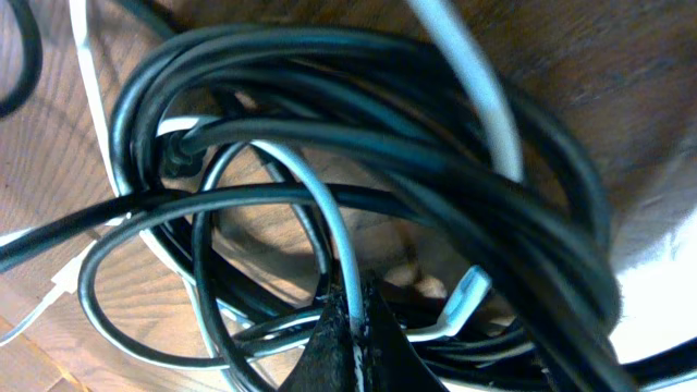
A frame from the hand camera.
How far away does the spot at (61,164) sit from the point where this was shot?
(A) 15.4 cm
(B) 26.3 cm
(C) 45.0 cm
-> (A) 15.4 cm
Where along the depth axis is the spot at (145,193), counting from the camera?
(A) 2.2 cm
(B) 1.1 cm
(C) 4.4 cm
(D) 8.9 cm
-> (D) 8.9 cm
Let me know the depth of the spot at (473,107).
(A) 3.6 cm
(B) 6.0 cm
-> (B) 6.0 cm
